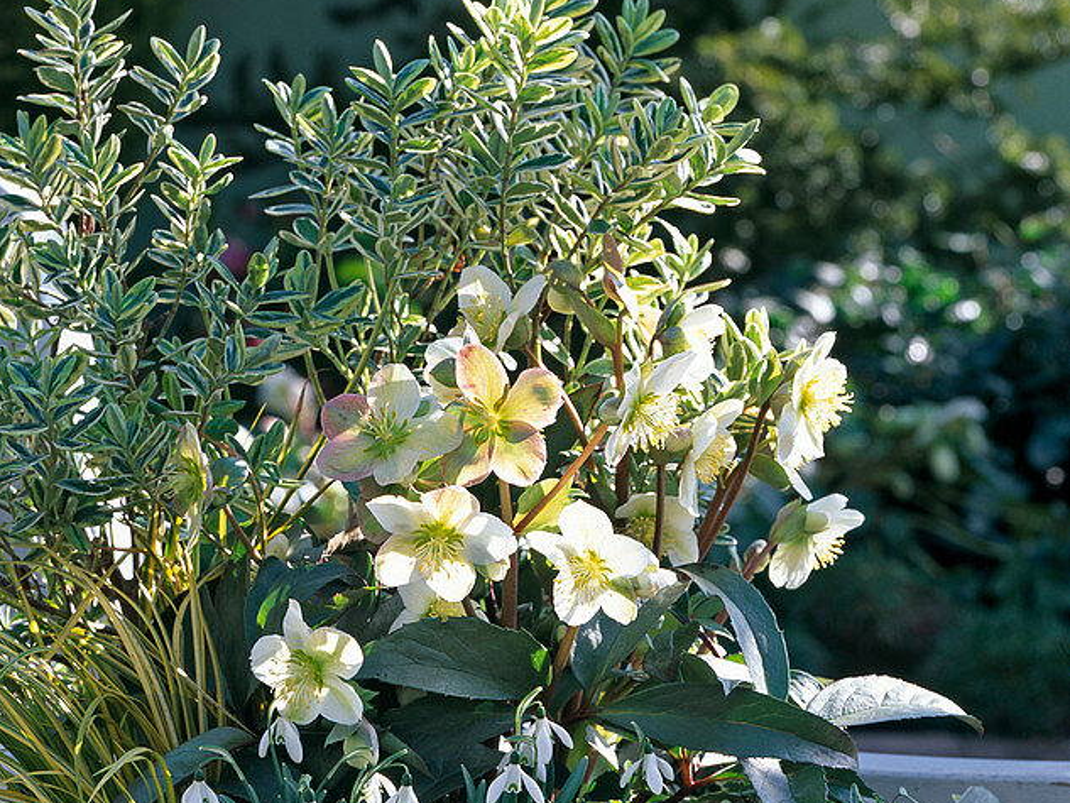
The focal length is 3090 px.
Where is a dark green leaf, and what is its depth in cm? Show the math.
Location: (726, 724)
Opposite edges: (595, 707), (852, 744)
Span in pixels = √((852 − 595)² + (744 − 707)²) = 260 px
Actual span ≈ 11.7 cm
Distance = focal length × actual span / span in pixels = 3090 × 11.7 / 260 = 139.1 cm
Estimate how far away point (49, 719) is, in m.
1.48
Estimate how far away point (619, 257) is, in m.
1.47
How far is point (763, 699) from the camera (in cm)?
139.0
